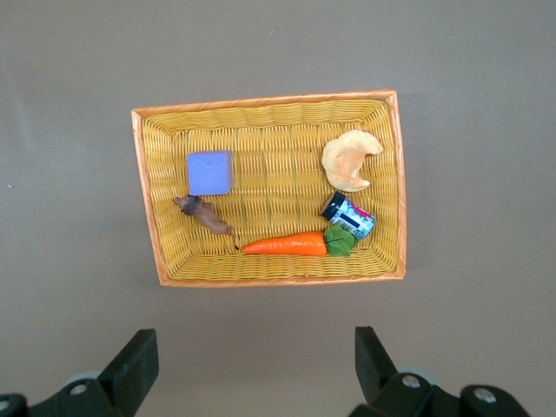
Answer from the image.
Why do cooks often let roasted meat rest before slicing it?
Resting helps the meat hold on to its juices when it's cut.

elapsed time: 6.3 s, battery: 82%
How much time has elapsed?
6.3 s

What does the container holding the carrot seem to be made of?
It seems to be made of woven wicker or a similar fibre.

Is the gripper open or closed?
It's open.

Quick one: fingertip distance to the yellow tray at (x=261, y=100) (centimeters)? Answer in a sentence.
Distance is 38.5 centimeters.

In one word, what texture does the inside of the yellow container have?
Woven

